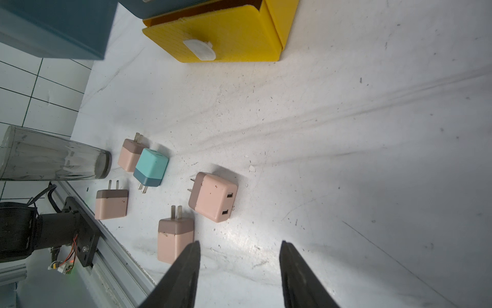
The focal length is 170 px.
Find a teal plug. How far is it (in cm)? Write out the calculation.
Position in the image: (152, 162)
Edge pixels: (135, 167), (163, 176)
Span in the image = √((163 - 135)² + (176 - 167)²) = 29 px
True span ≈ 4.4 cm
Distance from the camera = focal length · true span / span in the image = 170 · 4.4 / 29 = 25.8 cm
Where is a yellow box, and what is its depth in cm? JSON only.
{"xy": [245, 28], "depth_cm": 16.3}
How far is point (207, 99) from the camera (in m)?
0.253
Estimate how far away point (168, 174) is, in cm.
26.8
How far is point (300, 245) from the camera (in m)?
0.158
